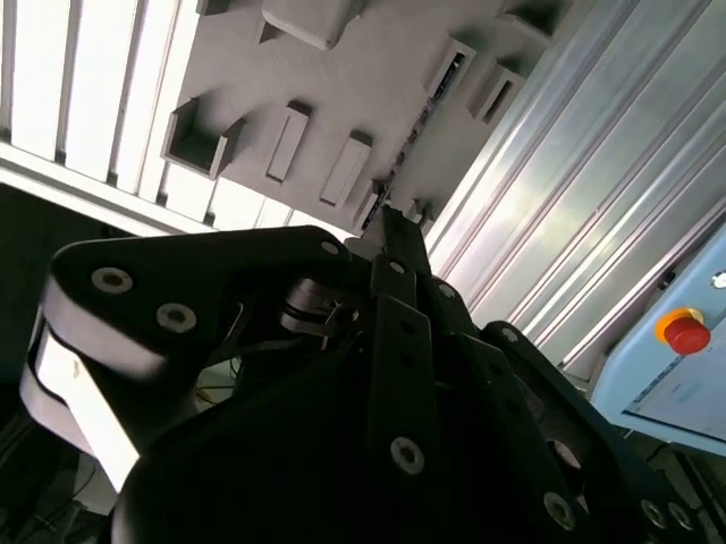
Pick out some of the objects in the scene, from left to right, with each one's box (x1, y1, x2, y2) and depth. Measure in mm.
- light blue control panel: [591, 226, 726, 457]; 399 mm
- red emergency stop button: [664, 316, 711, 356]; 344 mm

